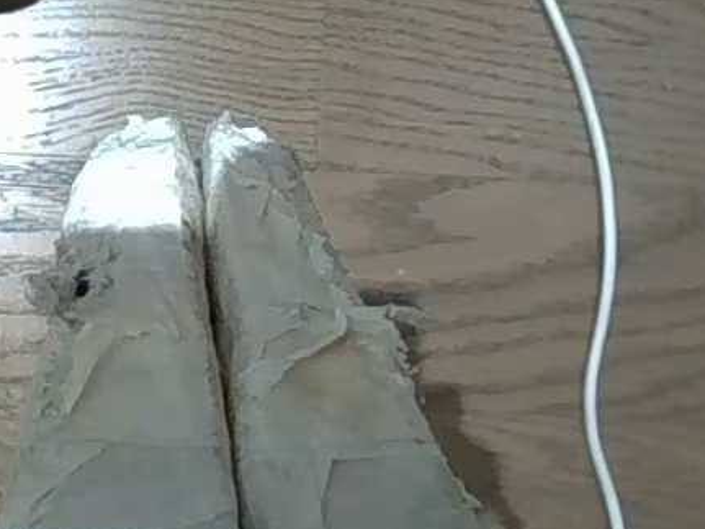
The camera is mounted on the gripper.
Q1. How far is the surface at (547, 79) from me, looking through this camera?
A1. About 623 mm.

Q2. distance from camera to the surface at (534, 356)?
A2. Estimated at 633 mm.

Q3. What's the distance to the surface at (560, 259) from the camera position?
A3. The camera is 632 mm from the surface at (560, 259).

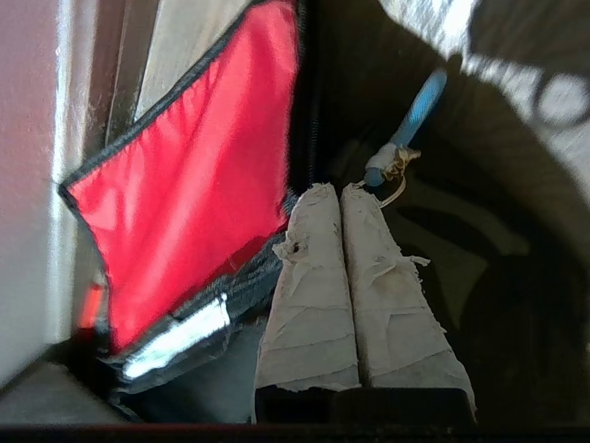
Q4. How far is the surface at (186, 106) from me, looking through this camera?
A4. About 302 mm.

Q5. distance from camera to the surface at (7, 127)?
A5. Estimated at 309 mm.

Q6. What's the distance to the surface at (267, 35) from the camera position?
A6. The camera is 238 mm from the surface at (267, 35).

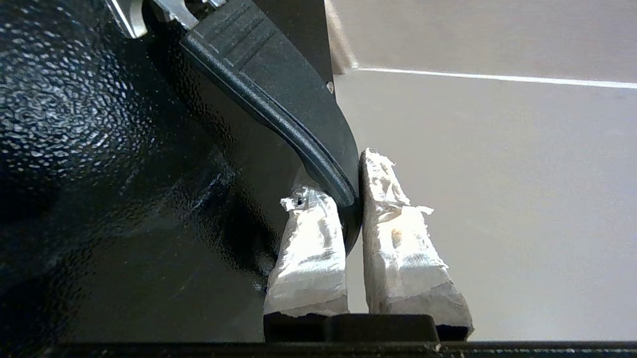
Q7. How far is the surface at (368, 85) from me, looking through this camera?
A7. About 484 mm.

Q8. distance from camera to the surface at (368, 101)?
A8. Estimated at 477 mm.

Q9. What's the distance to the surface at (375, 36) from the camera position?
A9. The camera is 419 mm from the surface at (375, 36).

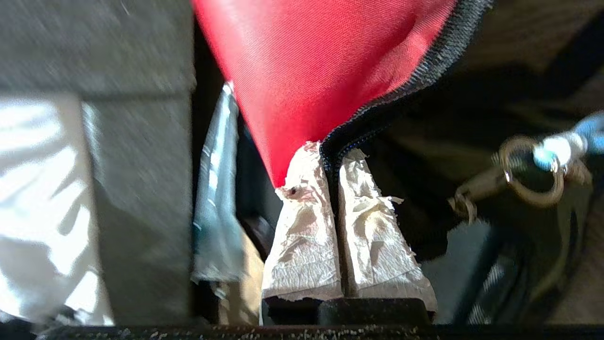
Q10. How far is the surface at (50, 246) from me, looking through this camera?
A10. About 651 mm.

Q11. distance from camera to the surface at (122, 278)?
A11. Estimated at 762 mm.

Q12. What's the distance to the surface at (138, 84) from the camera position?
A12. The camera is 644 mm from the surface at (138, 84).

